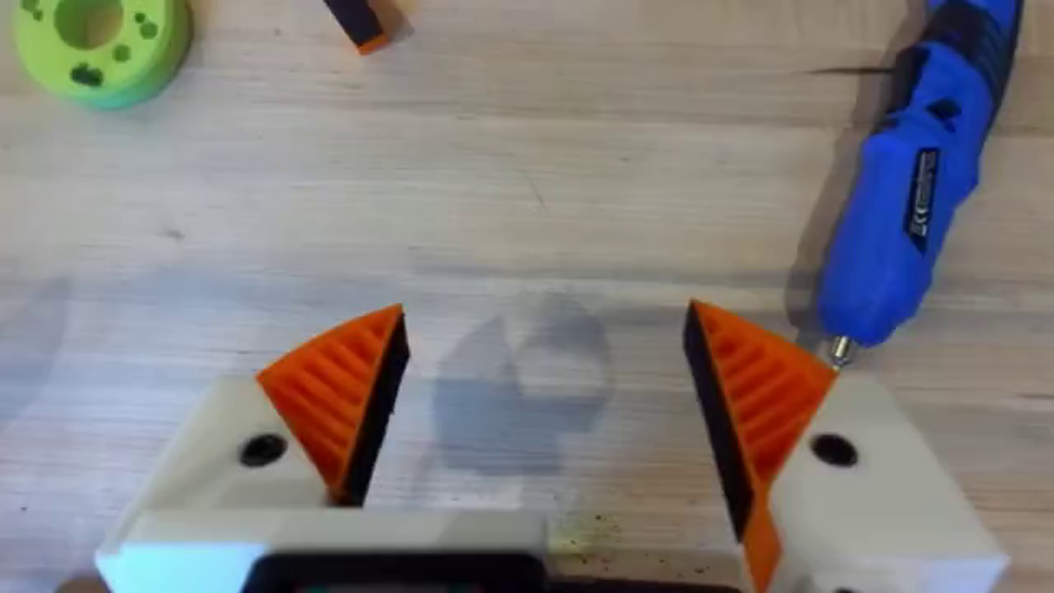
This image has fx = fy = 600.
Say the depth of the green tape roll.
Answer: Estimated at 325 millimetres.
